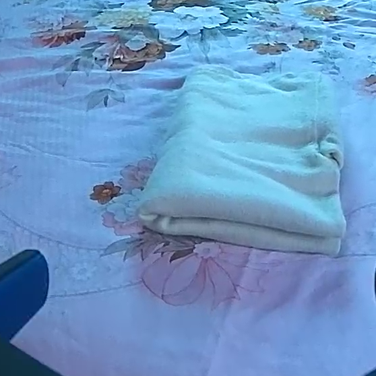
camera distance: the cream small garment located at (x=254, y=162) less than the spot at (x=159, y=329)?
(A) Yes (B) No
B
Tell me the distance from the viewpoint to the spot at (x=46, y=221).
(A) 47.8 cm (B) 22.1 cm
A
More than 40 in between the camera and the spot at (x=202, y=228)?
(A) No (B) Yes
A
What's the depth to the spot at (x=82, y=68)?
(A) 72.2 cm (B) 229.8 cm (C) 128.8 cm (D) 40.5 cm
A
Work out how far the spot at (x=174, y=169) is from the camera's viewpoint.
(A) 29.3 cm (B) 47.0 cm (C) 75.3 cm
B
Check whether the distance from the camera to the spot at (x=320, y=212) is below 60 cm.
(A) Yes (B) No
A
